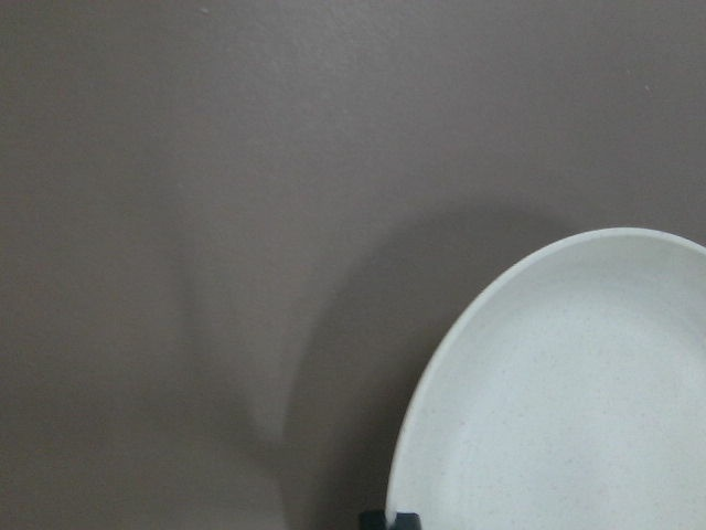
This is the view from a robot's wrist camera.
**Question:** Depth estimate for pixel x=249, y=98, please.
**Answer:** Its depth is about 0.181 m.

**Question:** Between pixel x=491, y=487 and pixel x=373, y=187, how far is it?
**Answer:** Around 0.118 m, point to point.

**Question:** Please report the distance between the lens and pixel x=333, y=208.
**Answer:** Approximately 0.189 m.

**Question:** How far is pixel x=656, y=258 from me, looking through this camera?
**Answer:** That's 0.194 m.

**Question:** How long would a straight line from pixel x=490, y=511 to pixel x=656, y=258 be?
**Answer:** Best guess: 0.112 m.

